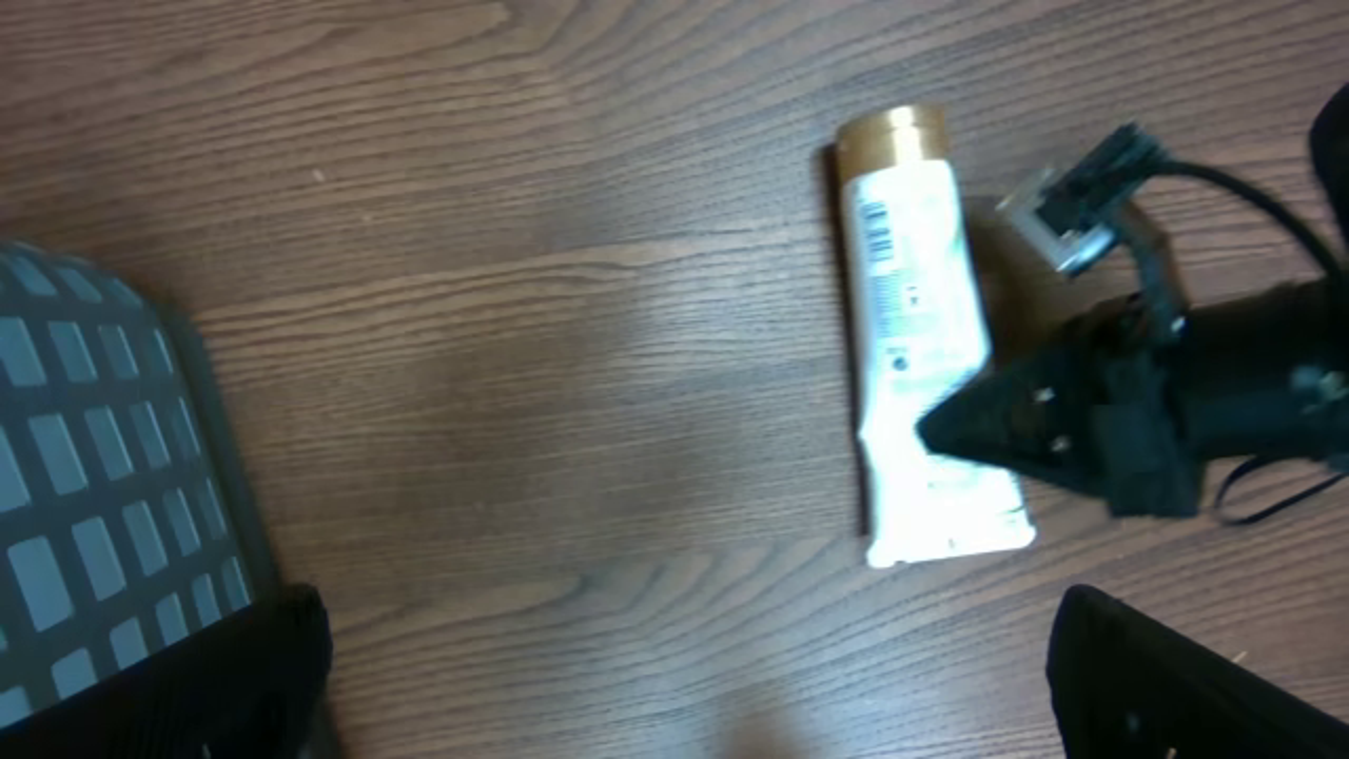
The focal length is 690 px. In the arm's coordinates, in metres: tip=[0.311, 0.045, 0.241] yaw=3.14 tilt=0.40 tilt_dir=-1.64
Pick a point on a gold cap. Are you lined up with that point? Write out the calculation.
Gold cap: pixel (896, 135)
Going straight down, the gripper lands at: (661, 421)
Offset right in the picture ≈ 0.101 m
Offset up in the picture ≈ 0.129 m
Picture right, in the arm's axes = (cos(yaw), sin(yaw)) = (cos(3.14), sin(3.14)) = (-1.000, 0.002)
Picture up, in the arm's axes = (-sin(yaw), cos(yaw)) = (-0.002, -1.000)
Move = offset right × picture right + offset up × picture up = 0.101 × (-1.000, 0.002) + 0.129 × (-0.002, -1.000) = (-0.101, -0.129) m
Target = tip + move = (0.311, 0.045) + (-0.101, -0.129) = (0.210, -0.084) m
Distance to move = √((-0.101)² + (-0.129)²) = 0.164 m
Lined up (within 0.02 m)? 0.164 ≥ 0.02, so no
